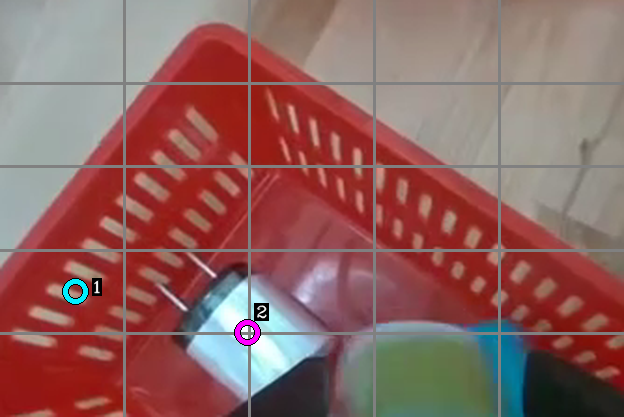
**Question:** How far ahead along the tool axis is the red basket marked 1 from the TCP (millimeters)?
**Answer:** 52

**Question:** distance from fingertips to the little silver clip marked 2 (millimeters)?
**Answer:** 64

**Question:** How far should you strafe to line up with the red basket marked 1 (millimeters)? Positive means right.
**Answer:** -90

